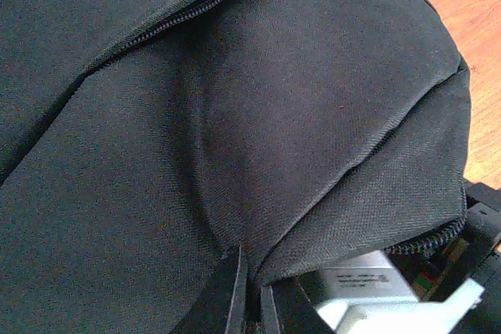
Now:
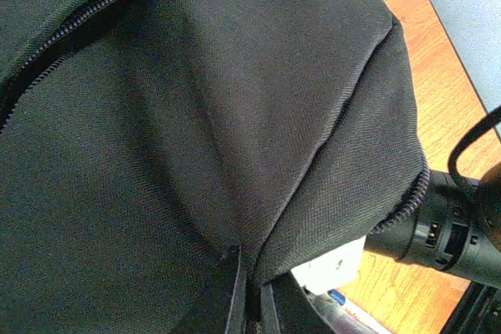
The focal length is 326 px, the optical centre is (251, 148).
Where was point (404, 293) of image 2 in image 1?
hidden
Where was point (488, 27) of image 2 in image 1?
out of view
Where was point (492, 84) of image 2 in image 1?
out of view
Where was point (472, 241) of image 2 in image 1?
out of view
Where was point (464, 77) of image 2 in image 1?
out of view
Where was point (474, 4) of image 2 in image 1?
out of view
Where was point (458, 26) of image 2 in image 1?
out of view
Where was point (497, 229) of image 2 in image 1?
out of view
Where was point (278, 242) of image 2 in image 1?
on the gripper
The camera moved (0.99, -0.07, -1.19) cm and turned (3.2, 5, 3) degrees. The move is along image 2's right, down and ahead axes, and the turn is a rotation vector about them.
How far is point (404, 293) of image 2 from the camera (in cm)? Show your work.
Match in image 1: hidden, so can't triangulate
Depth: about 37.3 cm
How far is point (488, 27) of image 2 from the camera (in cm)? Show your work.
Match in image 1: out of view, so can't triangulate
Depth: about 53.9 cm
